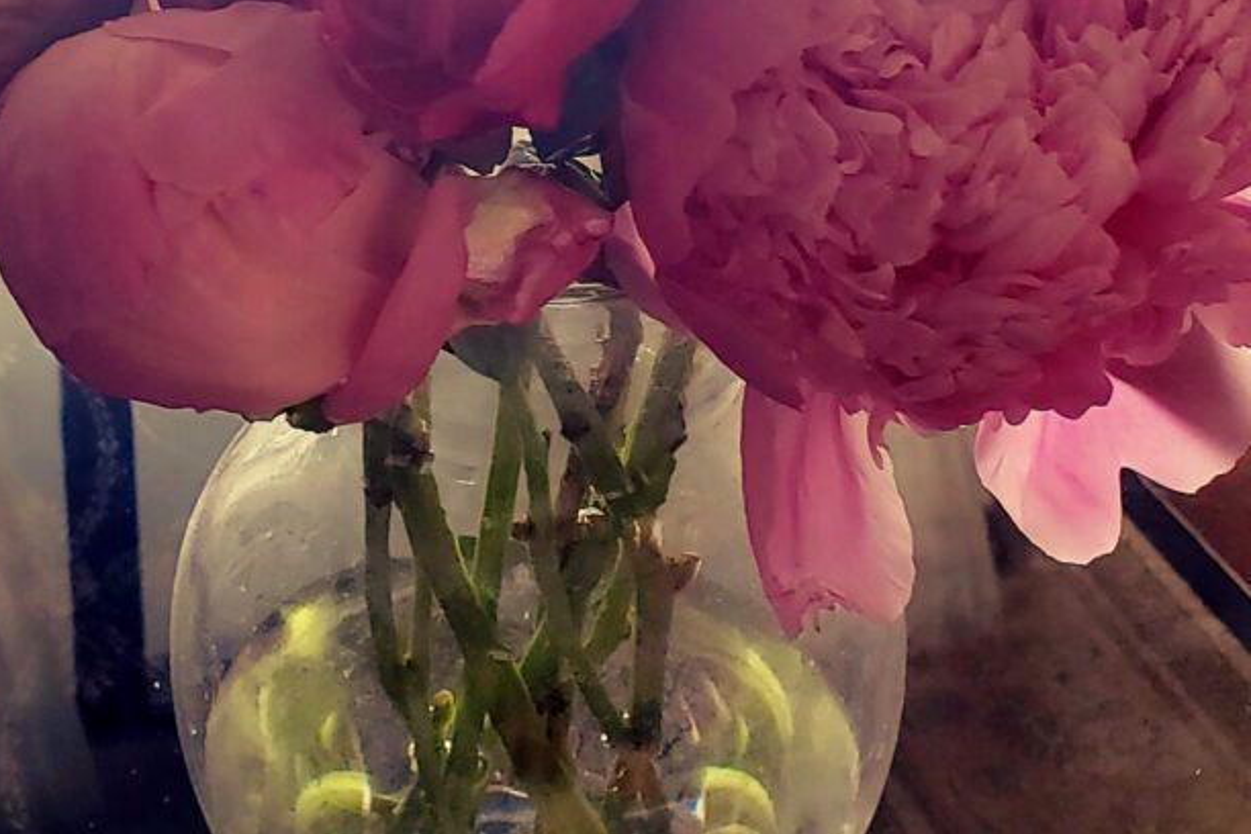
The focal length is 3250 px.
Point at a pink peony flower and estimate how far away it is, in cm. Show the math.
Position in the image: (219, 217)
Edges: (1, 109), (450, 330)
Apparent span = √((450 - 1)² + (330 - 109)²) = 500 px
Actual span ≈ 9.2 cm
Depth = focal length × actual span / apparent span = 3250 × 9.2 / 500 = 59.8 cm
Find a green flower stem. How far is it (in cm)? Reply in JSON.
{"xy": [415, 704], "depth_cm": 75.7}
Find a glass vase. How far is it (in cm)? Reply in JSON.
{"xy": [522, 747], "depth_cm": 74.3}
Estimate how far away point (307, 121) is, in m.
0.602
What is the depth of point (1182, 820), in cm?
94.2
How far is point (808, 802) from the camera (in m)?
0.820
